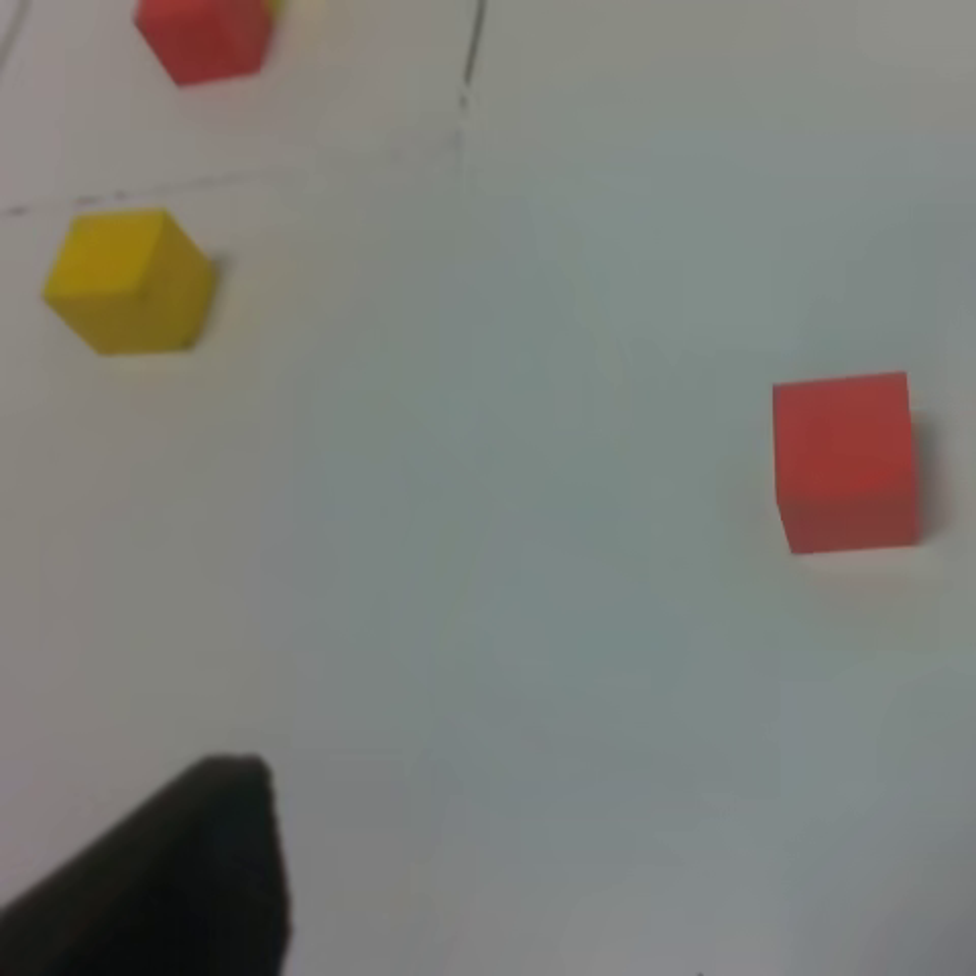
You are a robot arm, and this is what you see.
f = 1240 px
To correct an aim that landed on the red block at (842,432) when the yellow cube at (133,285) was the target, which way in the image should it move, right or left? Left.
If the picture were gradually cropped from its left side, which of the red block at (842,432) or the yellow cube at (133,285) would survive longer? The red block.
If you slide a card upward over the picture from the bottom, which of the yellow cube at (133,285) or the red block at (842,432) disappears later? The yellow cube.
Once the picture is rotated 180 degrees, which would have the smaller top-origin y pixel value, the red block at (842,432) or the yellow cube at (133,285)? The red block.
